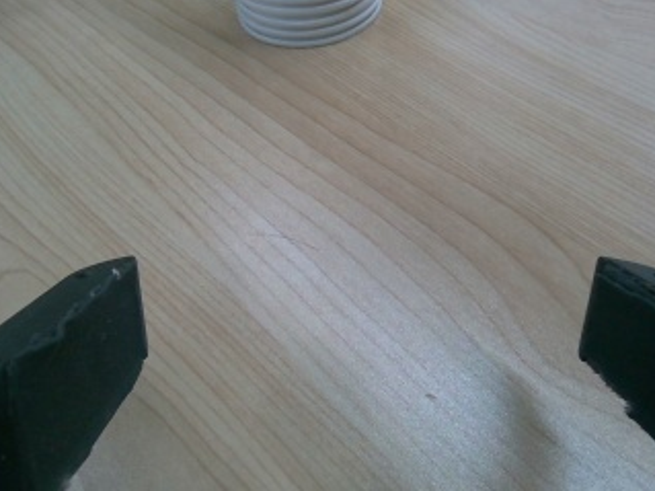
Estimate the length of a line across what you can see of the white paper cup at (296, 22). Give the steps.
Real size ≈ 6.2 cm
Endpoints: (241, 22), (370, 22)
Size in the image = 370 − 241 = 129 px
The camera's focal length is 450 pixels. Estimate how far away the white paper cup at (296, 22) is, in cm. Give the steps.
Distance from the camera = focal length × real size / size in the image = 450 × 6.2 / 129 = 21.6 cm
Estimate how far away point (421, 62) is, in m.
0.19
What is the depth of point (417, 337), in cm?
12.5
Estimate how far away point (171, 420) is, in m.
0.12
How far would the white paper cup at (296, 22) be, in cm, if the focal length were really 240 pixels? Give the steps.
Distance from the camera = focal length × real size / size in the image = 240 × 6.2 / 129 = 11.5 cm
